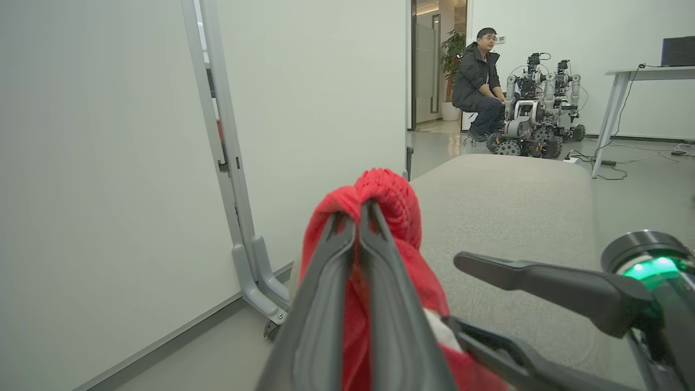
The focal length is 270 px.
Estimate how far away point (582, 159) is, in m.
2.237
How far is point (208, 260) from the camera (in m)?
0.750
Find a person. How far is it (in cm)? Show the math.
Pixel: (477, 81)
Endpoints: (470, 44), (484, 140)
Size in pixels = √((484 − 470)² + (140 − 44)²) = 97 px
Real size ≈ 106.4 cm
Distance = focal length × real size ÷ size in pixels = 270 × 106.4 ÷ 97 = 296.2 cm
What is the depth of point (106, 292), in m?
0.575
